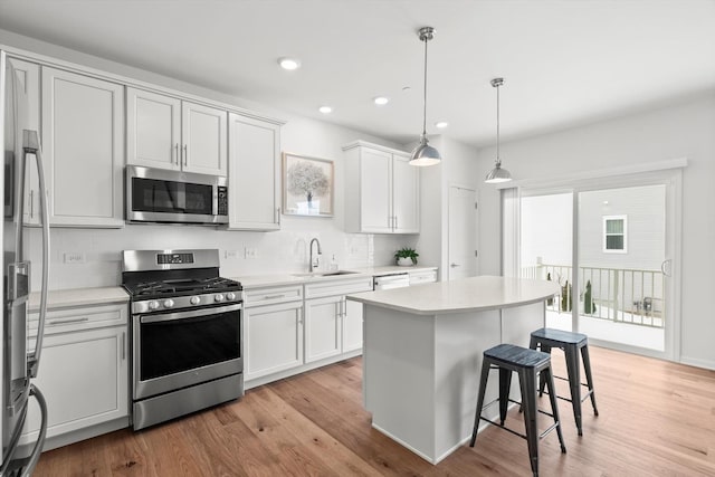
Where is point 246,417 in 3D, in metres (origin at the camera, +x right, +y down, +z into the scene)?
(-0.83, 1.33, 2.68)

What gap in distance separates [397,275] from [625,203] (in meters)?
2.75

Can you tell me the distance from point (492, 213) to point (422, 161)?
3080 mm

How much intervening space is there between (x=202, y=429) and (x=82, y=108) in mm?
2400

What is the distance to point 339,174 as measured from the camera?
14.7 feet

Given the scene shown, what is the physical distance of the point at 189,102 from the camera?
300 cm

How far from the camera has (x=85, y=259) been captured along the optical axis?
109 inches

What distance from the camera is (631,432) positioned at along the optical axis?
2.42 metres

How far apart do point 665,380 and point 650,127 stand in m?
2.61

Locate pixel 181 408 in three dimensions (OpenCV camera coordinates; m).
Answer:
(-1.28, 1.24, 2.62)

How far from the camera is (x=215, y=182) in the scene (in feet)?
10.3

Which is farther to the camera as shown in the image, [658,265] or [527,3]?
[658,265]

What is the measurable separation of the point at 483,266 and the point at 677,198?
2.34 meters

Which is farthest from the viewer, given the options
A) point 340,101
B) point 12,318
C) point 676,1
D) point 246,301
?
point 340,101

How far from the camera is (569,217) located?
4602 millimetres

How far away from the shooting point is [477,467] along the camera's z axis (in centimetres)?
206

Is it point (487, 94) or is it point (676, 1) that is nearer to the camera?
point (676, 1)

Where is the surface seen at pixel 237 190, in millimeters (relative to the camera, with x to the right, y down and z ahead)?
(-1101, -440, 3301)

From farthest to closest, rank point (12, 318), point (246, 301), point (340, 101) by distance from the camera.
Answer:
point (340, 101) > point (246, 301) > point (12, 318)

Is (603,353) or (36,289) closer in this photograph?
(36,289)

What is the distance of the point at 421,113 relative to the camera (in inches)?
159

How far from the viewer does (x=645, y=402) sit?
2865 mm

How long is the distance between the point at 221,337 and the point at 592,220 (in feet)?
14.3
